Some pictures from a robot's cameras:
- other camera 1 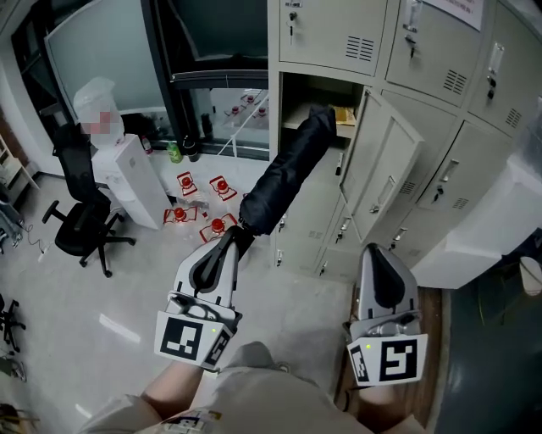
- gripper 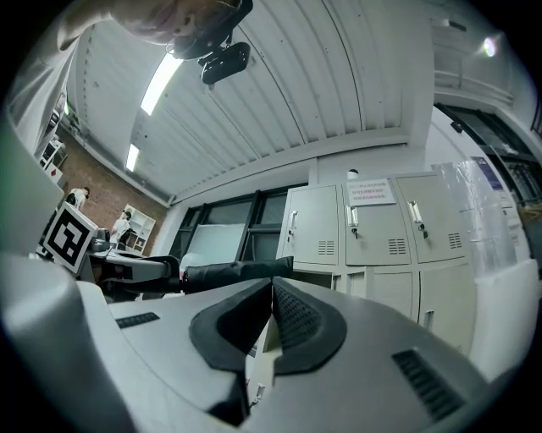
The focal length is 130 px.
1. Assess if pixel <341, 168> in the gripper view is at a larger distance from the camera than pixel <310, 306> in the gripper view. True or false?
true
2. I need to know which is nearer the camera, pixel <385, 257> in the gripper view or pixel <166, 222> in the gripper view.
Between pixel <385, 257> in the gripper view and pixel <166, 222> in the gripper view, the one that comes first in depth is pixel <385, 257> in the gripper view.
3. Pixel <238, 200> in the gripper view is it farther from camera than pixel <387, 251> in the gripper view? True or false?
true
